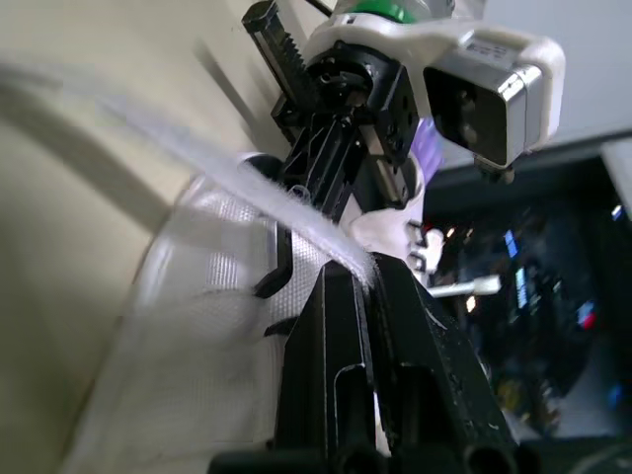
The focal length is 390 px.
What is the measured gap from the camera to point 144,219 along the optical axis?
12.0 centimetres

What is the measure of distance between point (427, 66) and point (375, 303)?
4.43 inches

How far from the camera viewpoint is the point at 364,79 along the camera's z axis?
0.15 m

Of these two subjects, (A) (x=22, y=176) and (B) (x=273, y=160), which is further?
(B) (x=273, y=160)

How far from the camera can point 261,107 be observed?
0.19 m

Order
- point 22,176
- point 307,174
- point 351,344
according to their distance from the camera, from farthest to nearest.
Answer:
point 307,174 > point 22,176 > point 351,344

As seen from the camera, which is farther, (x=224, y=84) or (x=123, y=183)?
(x=224, y=84)

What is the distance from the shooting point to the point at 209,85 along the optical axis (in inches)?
6.24

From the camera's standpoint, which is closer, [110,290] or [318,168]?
[110,290]

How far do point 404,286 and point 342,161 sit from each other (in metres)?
0.08

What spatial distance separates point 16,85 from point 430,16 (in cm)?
17.0

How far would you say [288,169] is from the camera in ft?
0.50

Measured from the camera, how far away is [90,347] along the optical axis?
9.8cm

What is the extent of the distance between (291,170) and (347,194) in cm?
2.5

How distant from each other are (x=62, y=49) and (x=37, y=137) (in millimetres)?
26

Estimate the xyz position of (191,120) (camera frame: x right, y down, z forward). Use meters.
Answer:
(-0.048, -0.044, 0.146)

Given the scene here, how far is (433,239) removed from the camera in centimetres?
31.7

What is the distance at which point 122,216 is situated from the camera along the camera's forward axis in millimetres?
112

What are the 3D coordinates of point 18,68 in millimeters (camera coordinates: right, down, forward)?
(-70, -40, 90)

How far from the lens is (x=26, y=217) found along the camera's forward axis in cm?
8.7

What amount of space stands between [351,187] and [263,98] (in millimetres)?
73

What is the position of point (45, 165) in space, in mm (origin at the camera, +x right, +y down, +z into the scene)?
(-66, -18, 93)

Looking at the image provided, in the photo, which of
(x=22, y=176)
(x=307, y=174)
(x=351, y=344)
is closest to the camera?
(x=351, y=344)
